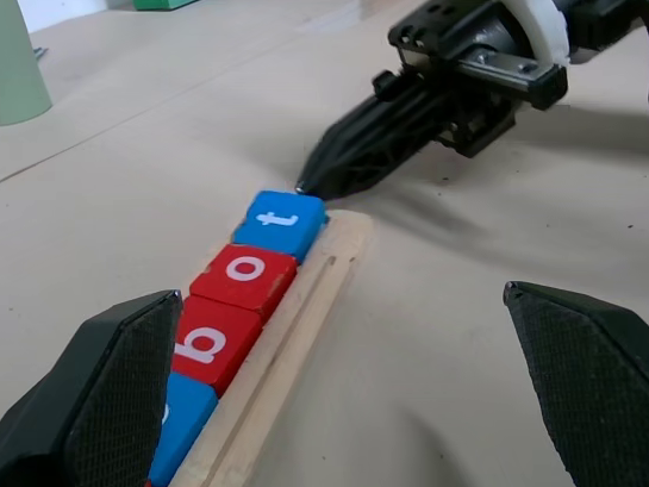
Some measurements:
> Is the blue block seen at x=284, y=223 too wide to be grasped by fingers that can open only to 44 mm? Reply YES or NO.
NO
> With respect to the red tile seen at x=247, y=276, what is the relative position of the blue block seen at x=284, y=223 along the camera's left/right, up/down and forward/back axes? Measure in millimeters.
12 right, 21 up and 19 forward
